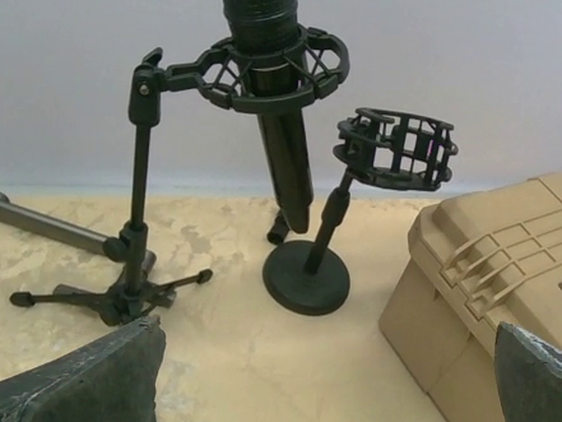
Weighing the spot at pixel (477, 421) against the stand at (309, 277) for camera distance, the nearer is the spot at pixel (477, 421).
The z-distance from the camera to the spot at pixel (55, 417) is 9.7 centimetres.
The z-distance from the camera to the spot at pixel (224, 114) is 70.7 centimetres.
